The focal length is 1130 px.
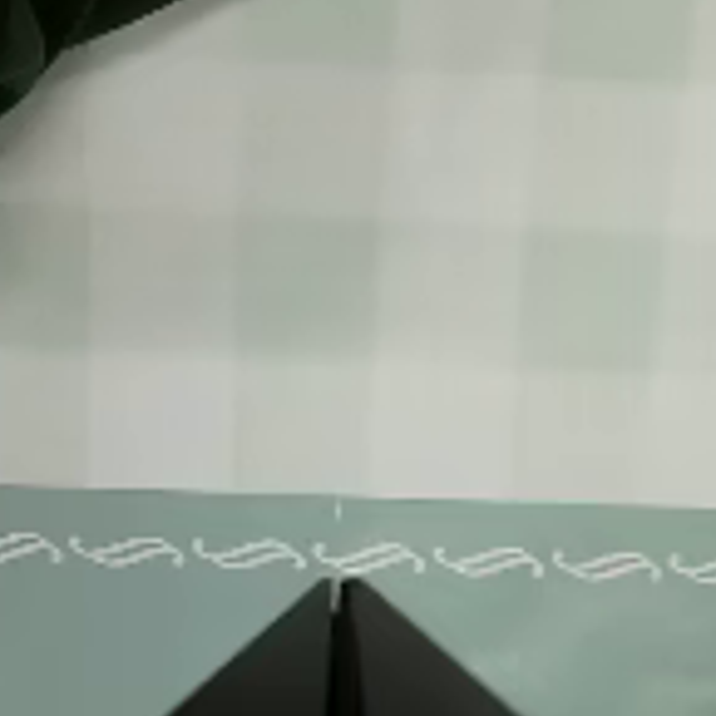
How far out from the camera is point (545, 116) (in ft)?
1.017

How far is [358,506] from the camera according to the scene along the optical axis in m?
0.333

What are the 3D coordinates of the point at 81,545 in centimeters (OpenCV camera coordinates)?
(-8.1, 5.5, 33.0)

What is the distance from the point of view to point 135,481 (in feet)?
1.070

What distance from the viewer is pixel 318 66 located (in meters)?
0.303

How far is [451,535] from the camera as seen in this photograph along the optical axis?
1.106 feet

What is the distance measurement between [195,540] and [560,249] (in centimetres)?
13.5

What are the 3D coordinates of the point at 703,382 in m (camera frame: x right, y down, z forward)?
(0.100, 0.007, 0.331)

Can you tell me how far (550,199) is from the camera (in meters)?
0.316

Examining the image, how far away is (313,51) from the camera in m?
0.302

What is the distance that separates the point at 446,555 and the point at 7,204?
0.161 meters

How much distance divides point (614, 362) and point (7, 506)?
0.593 feet

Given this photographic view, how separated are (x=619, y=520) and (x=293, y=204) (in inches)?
5.32

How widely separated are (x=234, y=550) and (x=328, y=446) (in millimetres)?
42

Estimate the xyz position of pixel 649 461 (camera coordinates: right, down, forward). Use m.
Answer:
(0.086, 0.031, 0.336)

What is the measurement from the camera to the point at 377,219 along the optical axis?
31.4 centimetres

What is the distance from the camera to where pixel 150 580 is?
333 mm
